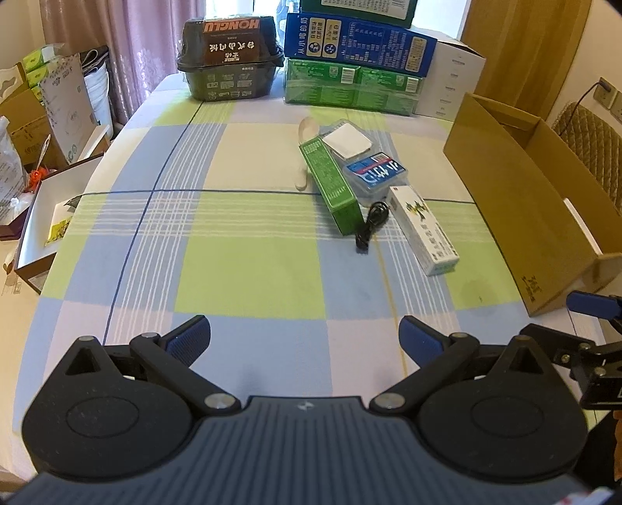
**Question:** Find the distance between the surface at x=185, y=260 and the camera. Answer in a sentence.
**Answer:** From the viewpoint of this photo, the surface at x=185, y=260 is 29.4 cm away.

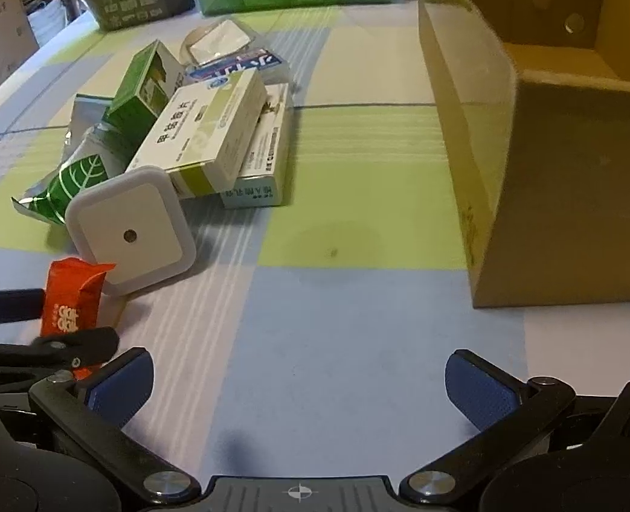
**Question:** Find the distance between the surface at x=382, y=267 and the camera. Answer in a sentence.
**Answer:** From the viewpoint of this photo, the surface at x=382, y=267 is 25.0 cm away.

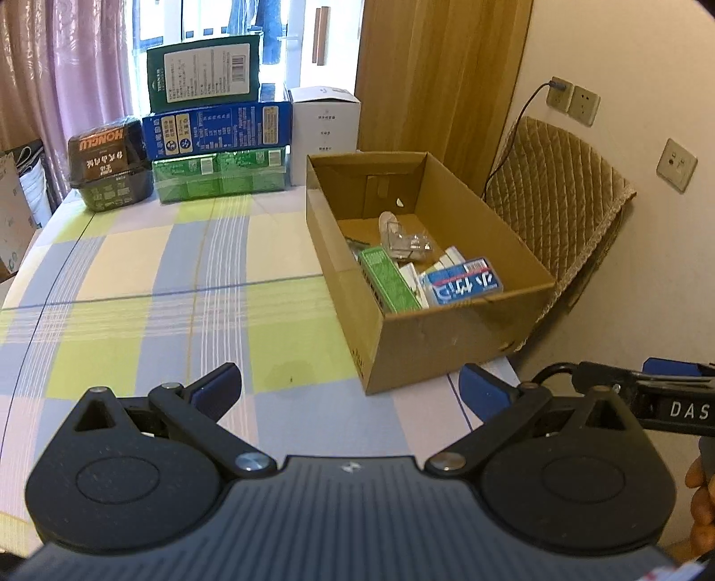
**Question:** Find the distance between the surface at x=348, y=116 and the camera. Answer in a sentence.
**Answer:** From the viewpoint of this photo, the surface at x=348, y=116 is 58.3 cm away.

